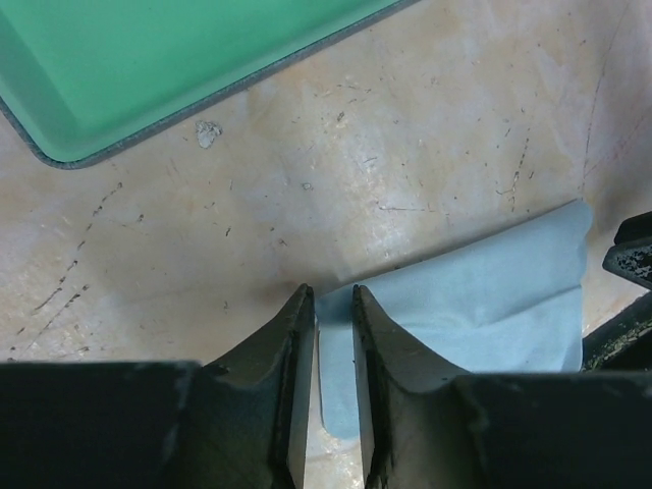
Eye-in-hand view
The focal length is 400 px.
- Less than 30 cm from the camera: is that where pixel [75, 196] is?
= Yep.
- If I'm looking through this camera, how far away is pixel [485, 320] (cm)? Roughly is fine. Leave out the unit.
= 18
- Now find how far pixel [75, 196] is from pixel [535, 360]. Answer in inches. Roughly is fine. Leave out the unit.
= 8
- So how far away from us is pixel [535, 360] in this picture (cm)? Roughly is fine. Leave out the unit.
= 19
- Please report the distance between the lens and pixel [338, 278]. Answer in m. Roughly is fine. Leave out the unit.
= 0.16
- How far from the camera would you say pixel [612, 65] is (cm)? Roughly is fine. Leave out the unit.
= 18
